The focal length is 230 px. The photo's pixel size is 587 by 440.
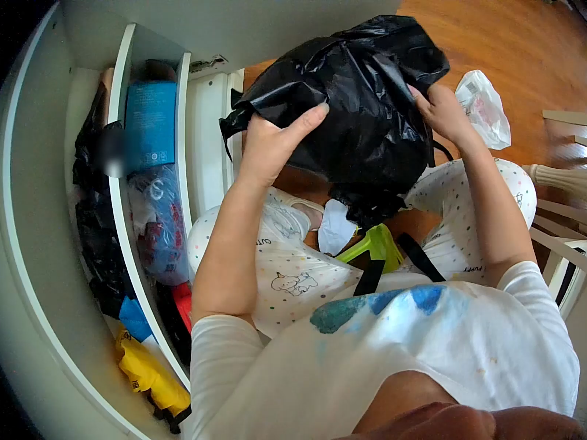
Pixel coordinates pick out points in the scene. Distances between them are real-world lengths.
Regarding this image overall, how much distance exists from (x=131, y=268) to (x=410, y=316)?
41.9 cm

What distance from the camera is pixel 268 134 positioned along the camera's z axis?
0.218m

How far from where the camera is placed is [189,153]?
639mm

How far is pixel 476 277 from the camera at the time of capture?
0.281m

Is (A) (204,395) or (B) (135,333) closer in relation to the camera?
(A) (204,395)

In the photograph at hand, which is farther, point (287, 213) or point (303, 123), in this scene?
point (287, 213)

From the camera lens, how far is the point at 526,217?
20.9 cm

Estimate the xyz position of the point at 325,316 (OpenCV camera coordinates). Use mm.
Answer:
(38, 118, 256)

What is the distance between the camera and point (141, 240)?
1.468 feet

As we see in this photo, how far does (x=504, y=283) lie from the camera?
0.181m

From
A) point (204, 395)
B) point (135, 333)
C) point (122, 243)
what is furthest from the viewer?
point (135, 333)

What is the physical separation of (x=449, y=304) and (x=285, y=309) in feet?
0.811

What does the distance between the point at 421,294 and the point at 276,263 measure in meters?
0.218

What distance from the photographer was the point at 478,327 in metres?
0.139

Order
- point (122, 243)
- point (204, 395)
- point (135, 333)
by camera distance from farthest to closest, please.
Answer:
point (135, 333) > point (122, 243) > point (204, 395)

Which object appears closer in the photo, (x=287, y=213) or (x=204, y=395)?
(x=204, y=395)

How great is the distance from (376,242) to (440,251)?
27.4cm

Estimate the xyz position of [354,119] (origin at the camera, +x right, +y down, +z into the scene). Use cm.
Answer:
(6.8, -11.9, 24.0)

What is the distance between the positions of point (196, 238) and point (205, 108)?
46.6cm

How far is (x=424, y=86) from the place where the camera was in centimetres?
23.7

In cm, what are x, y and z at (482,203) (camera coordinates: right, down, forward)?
(25.5, -2.6, 22.8)

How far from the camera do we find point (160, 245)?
18.29 inches

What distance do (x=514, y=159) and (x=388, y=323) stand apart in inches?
32.99
